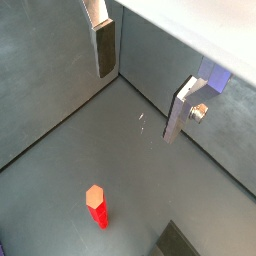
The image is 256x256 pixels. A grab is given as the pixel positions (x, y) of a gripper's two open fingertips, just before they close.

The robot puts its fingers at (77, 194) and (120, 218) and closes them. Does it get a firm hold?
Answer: Yes

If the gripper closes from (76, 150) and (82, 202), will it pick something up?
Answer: No

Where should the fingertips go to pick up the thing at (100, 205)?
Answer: [[82, 217], [112, 197]]

